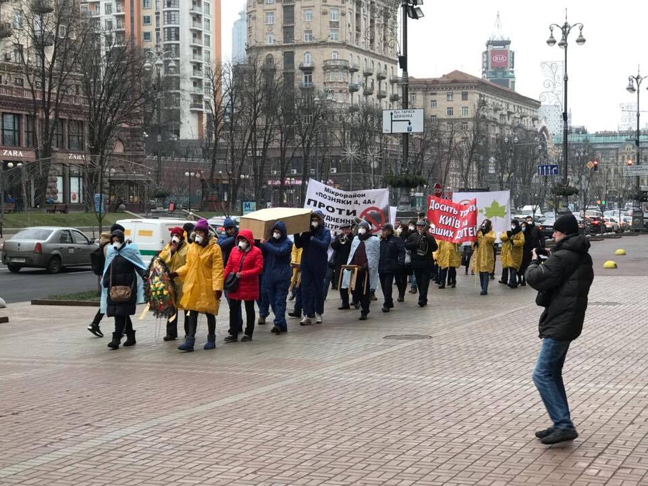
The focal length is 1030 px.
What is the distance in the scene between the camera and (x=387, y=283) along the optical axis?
61.1 feet

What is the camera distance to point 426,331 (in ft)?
51.4

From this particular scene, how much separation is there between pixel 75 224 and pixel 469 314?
3999 centimetres

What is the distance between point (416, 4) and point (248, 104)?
47.2 meters

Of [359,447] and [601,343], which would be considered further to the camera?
[601,343]

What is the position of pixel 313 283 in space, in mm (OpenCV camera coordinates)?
(-168, 645, 16562)

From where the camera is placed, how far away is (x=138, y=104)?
6750 cm

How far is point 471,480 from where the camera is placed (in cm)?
689

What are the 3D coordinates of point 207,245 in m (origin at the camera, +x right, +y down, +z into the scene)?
(-1.56, 0.03, 13.77)

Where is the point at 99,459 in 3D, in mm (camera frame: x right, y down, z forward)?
(-1663, 1603, 7637)

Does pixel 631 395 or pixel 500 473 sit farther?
pixel 631 395

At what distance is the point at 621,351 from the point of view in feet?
42.6

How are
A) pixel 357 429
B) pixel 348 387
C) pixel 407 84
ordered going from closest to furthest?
pixel 357 429 < pixel 348 387 < pixel 407 84

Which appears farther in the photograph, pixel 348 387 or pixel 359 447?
pixel 348 387

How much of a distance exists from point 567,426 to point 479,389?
2560 mm

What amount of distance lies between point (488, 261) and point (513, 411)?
13.2 metres

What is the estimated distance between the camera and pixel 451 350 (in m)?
13.4

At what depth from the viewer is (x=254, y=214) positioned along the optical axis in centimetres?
1631

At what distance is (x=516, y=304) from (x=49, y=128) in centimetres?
5527

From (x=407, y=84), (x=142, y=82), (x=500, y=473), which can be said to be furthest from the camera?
(x=142, y=82)

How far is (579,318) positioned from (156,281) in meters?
7.55

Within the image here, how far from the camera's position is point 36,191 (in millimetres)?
62969

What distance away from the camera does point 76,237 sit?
3303 cm
